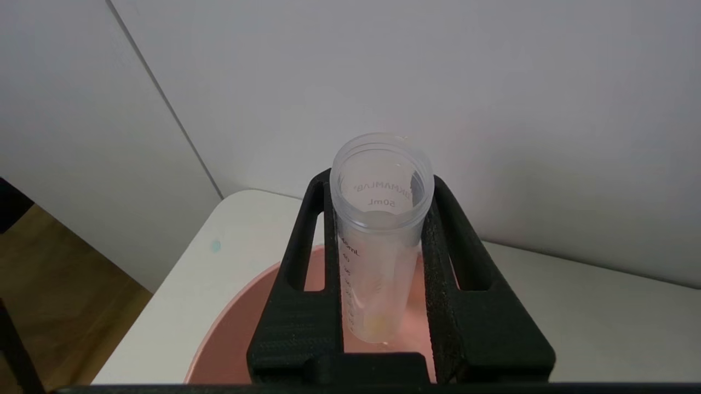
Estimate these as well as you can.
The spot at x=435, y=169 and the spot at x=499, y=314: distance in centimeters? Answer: 16.0 centimeters
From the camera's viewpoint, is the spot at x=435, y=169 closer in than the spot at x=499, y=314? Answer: Nope
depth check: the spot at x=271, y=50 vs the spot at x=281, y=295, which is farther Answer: The spot at x=271, y=50
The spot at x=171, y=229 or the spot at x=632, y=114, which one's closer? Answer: The spot at x=632, y=114
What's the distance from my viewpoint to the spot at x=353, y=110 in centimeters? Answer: 20.7 centimeters
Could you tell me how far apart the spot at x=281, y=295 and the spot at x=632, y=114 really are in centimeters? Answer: 17.6 centimeters
